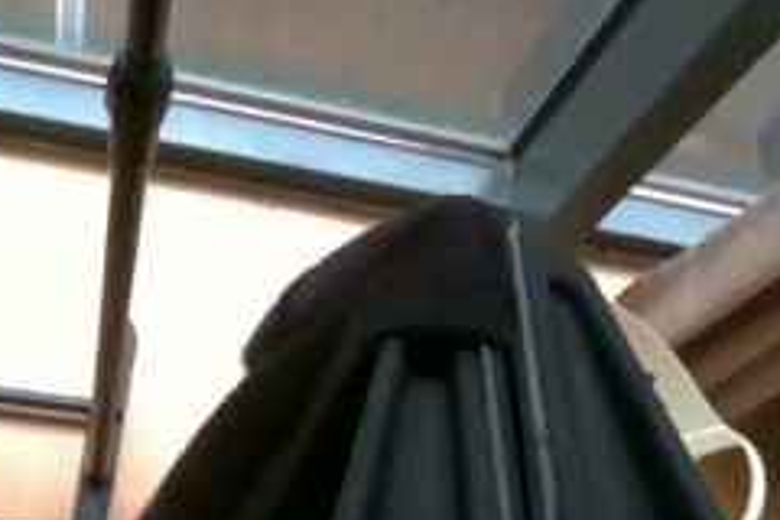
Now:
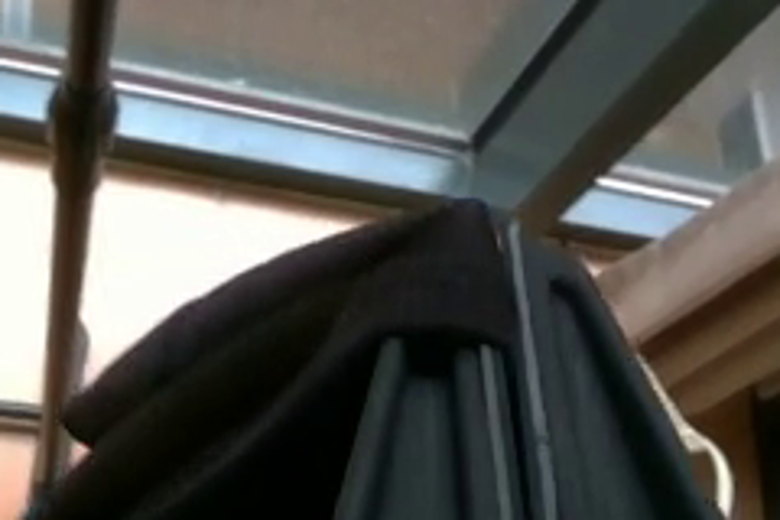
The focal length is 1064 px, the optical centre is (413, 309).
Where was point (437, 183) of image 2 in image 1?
[478, 191]
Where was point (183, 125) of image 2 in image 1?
[233, 133]
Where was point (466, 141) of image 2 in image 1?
[505, 150]
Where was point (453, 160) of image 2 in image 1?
[493, 169]
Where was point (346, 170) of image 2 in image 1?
[389, 178]
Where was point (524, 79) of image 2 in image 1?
[562, 89]
